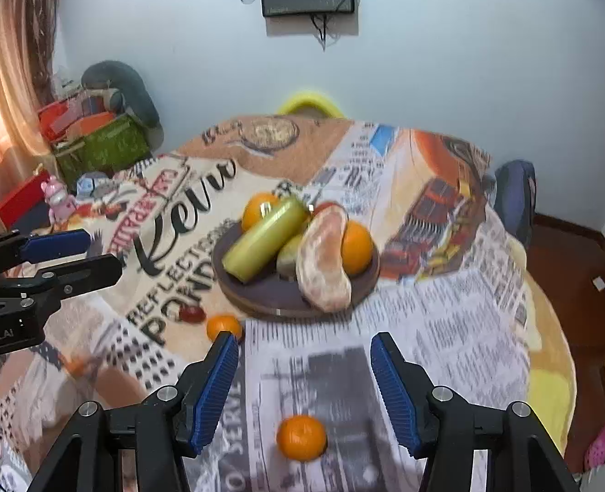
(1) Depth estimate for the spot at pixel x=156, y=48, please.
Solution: 1108 millimeters
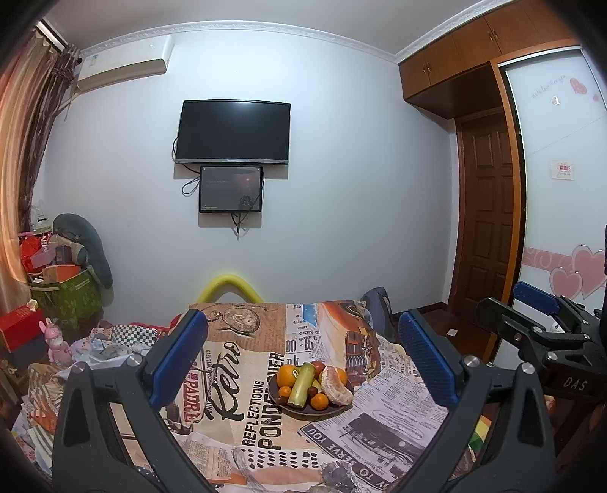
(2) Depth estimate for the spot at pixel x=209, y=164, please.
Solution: 1280 millimeters
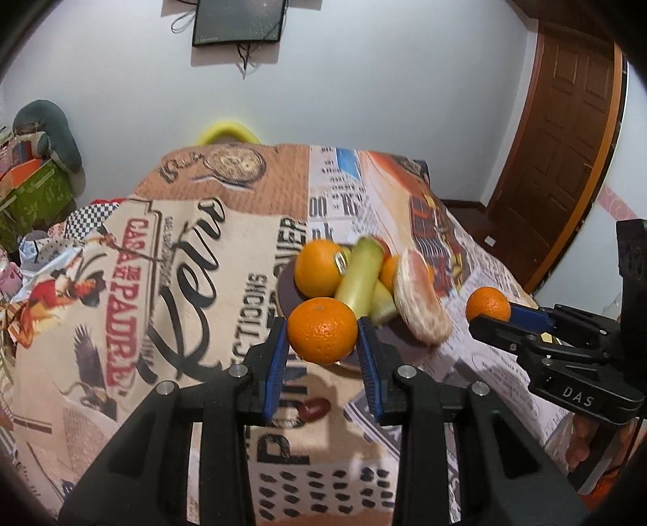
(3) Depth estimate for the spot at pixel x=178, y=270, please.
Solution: 241 millimeters
